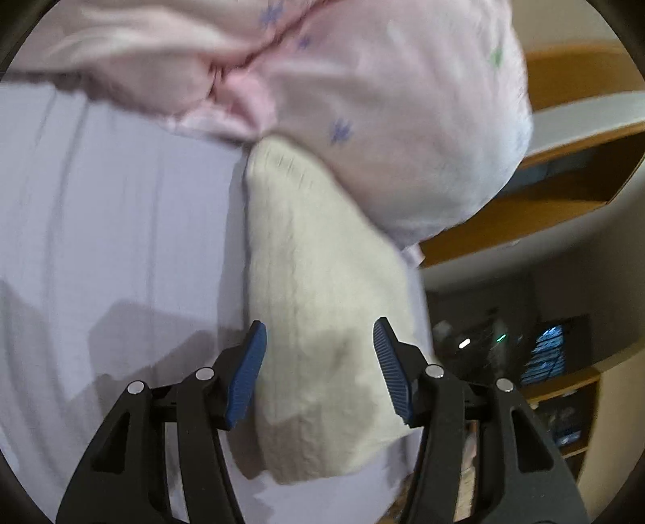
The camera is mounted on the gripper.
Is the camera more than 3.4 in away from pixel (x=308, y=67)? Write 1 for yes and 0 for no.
1
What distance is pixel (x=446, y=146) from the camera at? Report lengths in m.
0.223 m
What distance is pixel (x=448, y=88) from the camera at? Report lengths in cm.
17.0 cm
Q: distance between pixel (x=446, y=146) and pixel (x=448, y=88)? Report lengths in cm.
6.7 cm
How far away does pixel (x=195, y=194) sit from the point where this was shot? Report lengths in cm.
13.6 cm
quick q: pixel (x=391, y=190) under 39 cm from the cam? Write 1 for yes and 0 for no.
1
